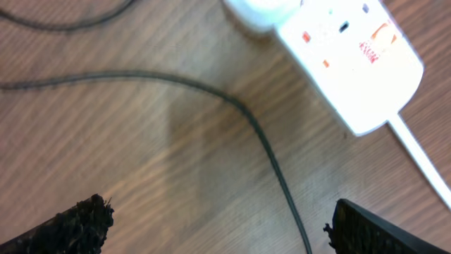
how much do i slide the jaws over and up or down so they're lined up on the white adapter seen at (342, 37)
Answer: 78 millimetres to the right and 62 millimetres up
What's the along-axis gap between the gripper tips and the white adapter seen at (342, 37)?
Answer: Approx. 91 millimetres
